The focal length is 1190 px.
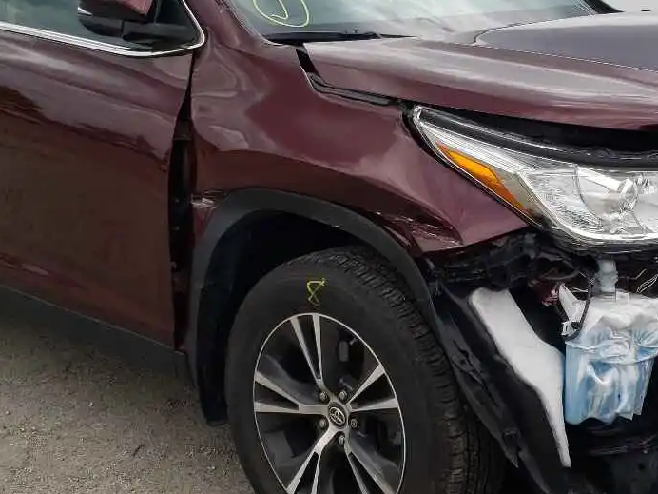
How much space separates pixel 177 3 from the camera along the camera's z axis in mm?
3415

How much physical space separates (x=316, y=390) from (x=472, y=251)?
70cm

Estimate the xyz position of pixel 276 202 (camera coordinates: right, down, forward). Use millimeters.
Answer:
(-136, -117, 3082)

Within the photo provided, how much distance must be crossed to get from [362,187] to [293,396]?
2.16ft

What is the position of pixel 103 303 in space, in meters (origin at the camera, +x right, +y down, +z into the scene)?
(-0.70, 0.17, 3.72)

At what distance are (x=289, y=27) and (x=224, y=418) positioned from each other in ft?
3.80

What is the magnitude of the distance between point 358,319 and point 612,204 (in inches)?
27.1

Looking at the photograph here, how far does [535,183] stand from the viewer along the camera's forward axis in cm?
263

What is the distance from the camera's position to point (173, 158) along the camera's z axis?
11.0 feet

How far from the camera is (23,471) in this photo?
3973 mm

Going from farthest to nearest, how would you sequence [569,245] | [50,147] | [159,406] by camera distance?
[159,406] → [50,147] → [569,245]

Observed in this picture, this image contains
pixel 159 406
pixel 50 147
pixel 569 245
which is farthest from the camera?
pixel 159 406

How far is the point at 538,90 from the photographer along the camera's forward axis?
8.80 feet

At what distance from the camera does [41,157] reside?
12.4ft

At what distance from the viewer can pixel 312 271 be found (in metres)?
3.04

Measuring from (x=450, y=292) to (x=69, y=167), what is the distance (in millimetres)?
1490

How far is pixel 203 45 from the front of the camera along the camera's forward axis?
331 cm

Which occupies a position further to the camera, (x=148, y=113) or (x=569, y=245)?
(x=148, y=113)

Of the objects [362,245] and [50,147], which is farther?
[50,147]

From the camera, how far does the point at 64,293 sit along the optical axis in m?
3.85

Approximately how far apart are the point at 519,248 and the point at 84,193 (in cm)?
156

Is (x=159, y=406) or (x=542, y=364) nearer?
(x=542, y=364)

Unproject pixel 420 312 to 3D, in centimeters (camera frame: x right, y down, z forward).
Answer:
(22, 16, 284)
